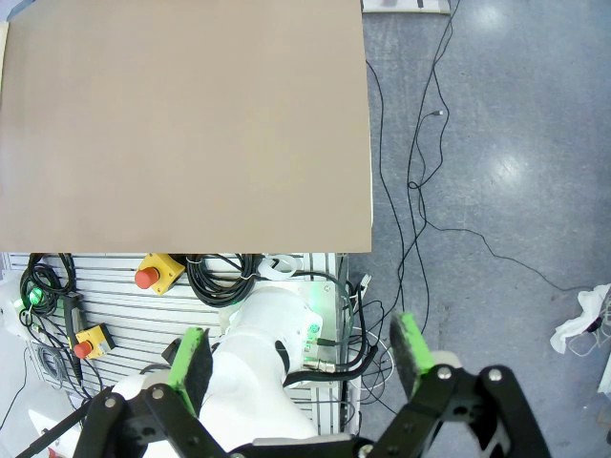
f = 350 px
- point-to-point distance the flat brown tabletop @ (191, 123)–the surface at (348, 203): 263 millimeters.
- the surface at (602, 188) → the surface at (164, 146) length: 1707 millimeters.
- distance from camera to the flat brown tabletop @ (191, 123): 481 millimeters.
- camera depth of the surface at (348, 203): 473 millimeters.
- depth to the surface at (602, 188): 1140 millimeters.
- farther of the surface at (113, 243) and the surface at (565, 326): The surface at (565, 326).
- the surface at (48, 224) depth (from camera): 567 millimeters.
